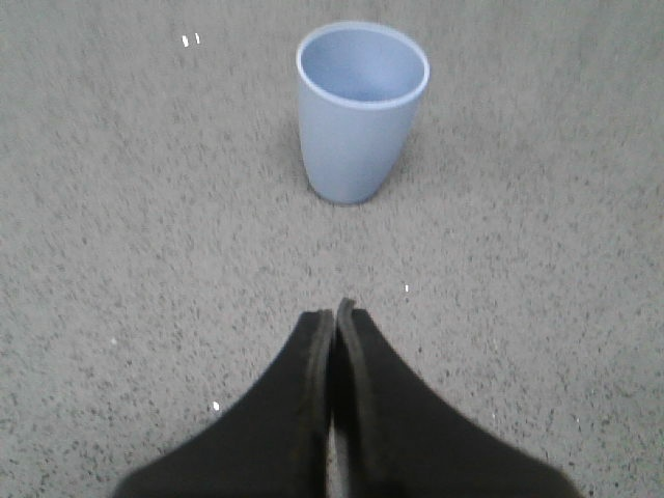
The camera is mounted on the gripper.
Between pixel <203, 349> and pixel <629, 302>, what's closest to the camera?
Pixel <203, 349>.
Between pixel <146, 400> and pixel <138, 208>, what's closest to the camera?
Pixel <146, 400>.
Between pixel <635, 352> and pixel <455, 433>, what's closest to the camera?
Pixel <455, 433>.
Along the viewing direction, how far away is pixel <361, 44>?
32.3 centimeters.
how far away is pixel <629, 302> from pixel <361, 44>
24.2 centimeters.
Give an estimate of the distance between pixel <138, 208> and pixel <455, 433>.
31.6 centimeters.
